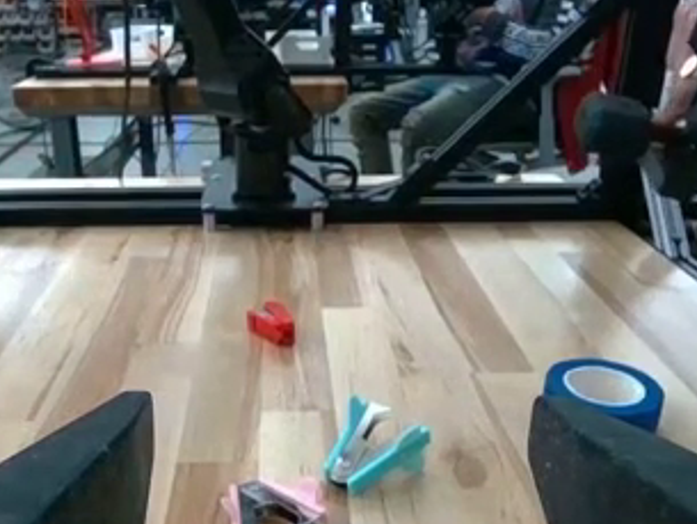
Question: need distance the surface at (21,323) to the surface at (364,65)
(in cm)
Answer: 163.8 cm.

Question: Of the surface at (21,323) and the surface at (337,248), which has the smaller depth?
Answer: The surface at (21,323).

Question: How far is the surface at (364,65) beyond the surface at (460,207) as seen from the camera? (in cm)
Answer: 126.9 cm.

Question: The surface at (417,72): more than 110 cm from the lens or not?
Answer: Yes.

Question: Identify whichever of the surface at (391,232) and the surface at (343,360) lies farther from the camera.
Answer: The surface at (391,232).

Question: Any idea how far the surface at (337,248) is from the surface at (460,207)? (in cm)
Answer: 15.2 cm.

